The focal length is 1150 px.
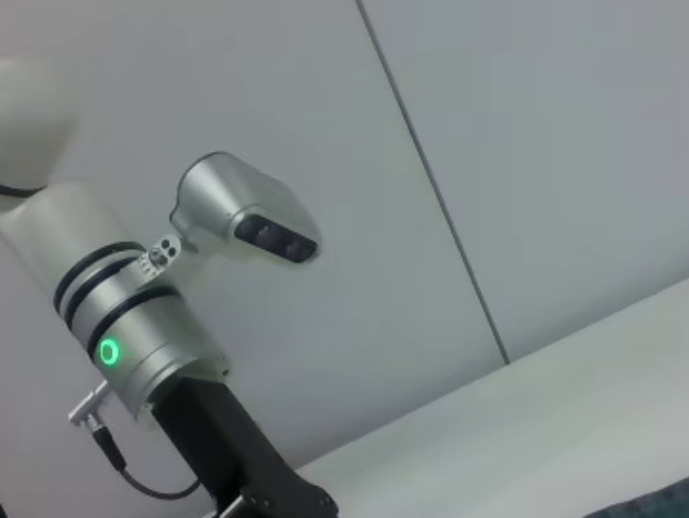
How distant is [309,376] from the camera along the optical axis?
2.969ft

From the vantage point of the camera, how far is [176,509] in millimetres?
888

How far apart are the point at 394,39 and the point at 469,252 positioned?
0.177 meters

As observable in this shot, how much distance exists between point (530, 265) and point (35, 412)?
400mm

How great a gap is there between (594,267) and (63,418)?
0.435m

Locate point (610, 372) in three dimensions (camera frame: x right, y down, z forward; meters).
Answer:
(0.187, 0.080, 0.809)

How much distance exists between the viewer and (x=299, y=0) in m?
0.859

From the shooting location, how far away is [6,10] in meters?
0.820

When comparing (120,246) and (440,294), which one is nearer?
(120,246)

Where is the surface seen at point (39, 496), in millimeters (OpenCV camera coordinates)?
(-229, 178, 873)

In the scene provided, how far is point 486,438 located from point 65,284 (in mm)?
325

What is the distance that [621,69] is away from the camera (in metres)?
0.916

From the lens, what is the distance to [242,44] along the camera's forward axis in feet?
2.807

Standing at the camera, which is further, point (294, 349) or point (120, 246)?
point (294, 349)

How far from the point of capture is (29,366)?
0.854 metres

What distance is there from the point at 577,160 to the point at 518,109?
0.065m

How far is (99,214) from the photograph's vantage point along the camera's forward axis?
63.0cm

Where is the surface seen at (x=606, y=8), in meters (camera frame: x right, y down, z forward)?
(0.205, -0.196, 0.905)

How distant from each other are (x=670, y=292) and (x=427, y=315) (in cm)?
19.9

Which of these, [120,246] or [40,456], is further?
[40,456]

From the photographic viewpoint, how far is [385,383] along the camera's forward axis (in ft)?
3.012
